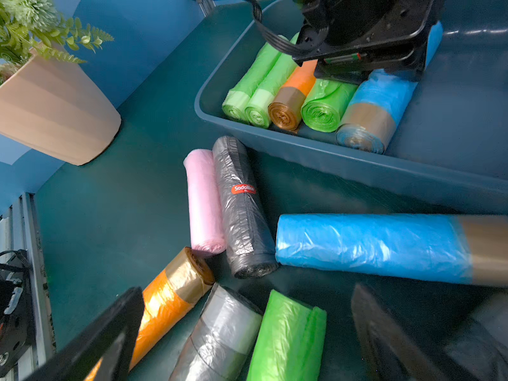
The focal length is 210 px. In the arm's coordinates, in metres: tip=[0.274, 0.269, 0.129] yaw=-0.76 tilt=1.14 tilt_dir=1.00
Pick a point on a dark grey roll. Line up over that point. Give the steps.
Dark grey roll: at (242, 204)
Spot straight below the gripper: (287, 324)
Gap right in the picture ≈ -0.031 m
Gap up in the picture ≈ 0.097 m
Picture right, in the arm's axes = (cos(yaw), sin(yaw)) = (cos(-0.76), sin(-0.76)) = (0.725, -0.689)
Picture up, in the arm's axes = (-sin(yaw), cos(yaw)) = (0.689, 0.725)
Move = gap right × picture right + gap up × picture up = -0.031 × (0.725, -0.689) + 0.097 × (0.689, 0.725) = (0.044, 0.092) m
New position = tip + move = (0.274, 0.269) + (0.044, 0.092) = (0.318, 0.361) m
Distance to move = √(0.044² + 0.092²) = 0.102 m
Lined up to begin with (within 0.02 m)? 0.102 ≥ 0.02, so no
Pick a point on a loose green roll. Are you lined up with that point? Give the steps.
Loose green roll: at (287, 336)
Spot straight below the gripper: (287, 324)
Gap right in the picture ≈ -0.001 m
Gap up in the picture ≈ -0.006 m
Picture right, in the arm's axes = (cos(yaw), sin(yaw)) = (cos(-0.76), sin(-0.76)) = (0.725, -0.689)
Picture up, in the arm's axes = (-sin(yaw), cos(yaw)) = (0.689, 0.725)
Move = gap right × picture right + gap up × picture up = -0.001 × (0.725, -0.689) + (-0.006) × (0.689, 0.725) = (-0.005, -0.004) m
New position = tip + move = (0.274, 0.269) + (-0.005, -0.004) = (0.269, 0.265) m
Distance to move = √((-0.005)² + (-0.004)²) = 0.006 m
Lined up (within 0.02 m)? 0.006 < 0.02, so yes
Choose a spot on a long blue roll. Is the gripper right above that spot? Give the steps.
Long blue roll: at (372, 247)
Spot straight below the gripper: (287, 324)
Gap right in the picture ≈ 0.068 m
Gap up in the picture ≈ 0.041 m
Picture right, in the arm's axes = (cos(yaw), sin(yaw)) = (cos(-0.76), sin(-0.76)) = (0.725, -0.689)
Picture up, in the arm's axes = (-sin(yaw), cos(yaw)) = (0.689, 0.725)
Move = gap right × picture right + gap up × picture up = 0.068 × (0.725, -0.689) + 0.041 × (0.689, 0.725) = (0.078, -0.017) m
New position = tip + move = (0.274, 0.269) + (0.078, -0.017) = (0.352, 0.252) m
Distance to move = √(0.078² + (-0.017)²) = 0.080 m
Lined up (within 0.02 m)? 0.080 ≥ 0.02, so no
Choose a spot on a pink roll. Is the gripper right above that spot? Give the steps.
Pink roll: at (204, 201)
Spot straight below the gripper: (287, 324)
Gap right in the picture ≈ -0.082 m
Gap up in the picture ≈ 0.115 m
Picture right, in the arm's axes = (cos(yaw), sin(yaw)) = (cos(-0.76), sin(-0.76)) = (0.725, -0.689)
Picture up, in the arm's axes = (-sin(yaw), cos(yaw)) = (0.689, 0.725)
Move = gap right × picture right + gap up × picture up = -0.082 × (0.725, -0.689) + 0.115 × (0.689, 0.725) = (0.020, 0.140) m
New position = tip + move = (0.274, 0.269) + (0.020, 0.140) = (0.294, 0.409) m
Distance to move = √(0.020² + 0.140²) = 0.141 m
Lined up (within 0.02 m)? 0.141 ≥ 0.02, so no
